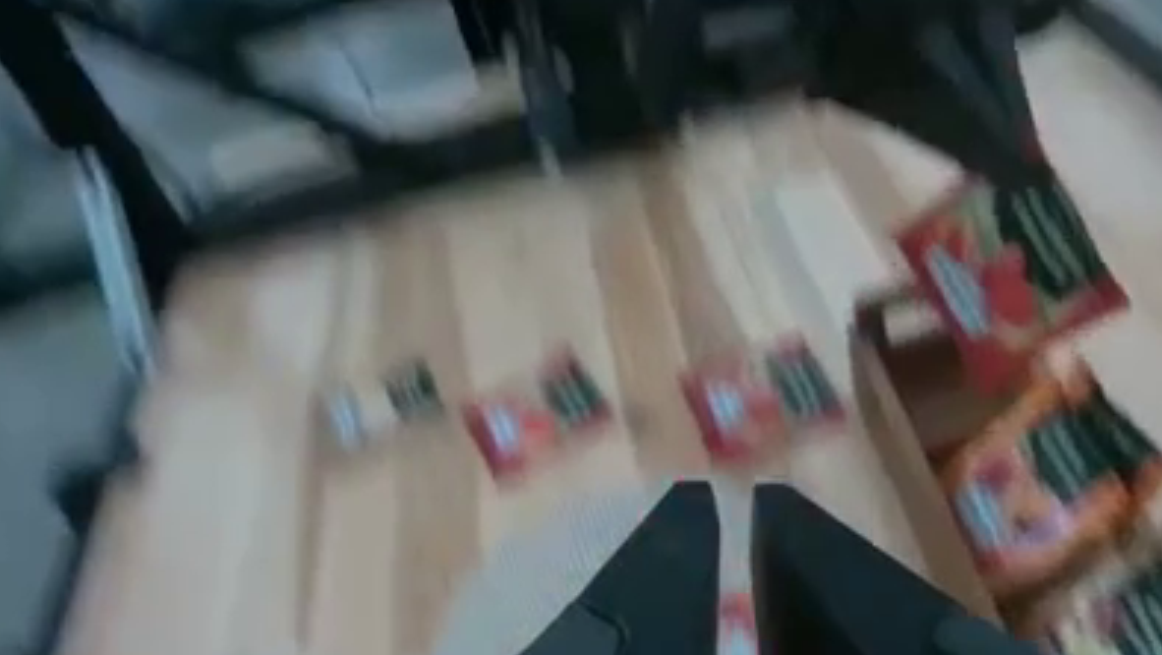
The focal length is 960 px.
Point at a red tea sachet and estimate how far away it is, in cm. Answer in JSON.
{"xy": [1007, 267], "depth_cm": 31.4}
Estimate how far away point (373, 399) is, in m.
0.591
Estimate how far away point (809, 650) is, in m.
0.081
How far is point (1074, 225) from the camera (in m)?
0.294
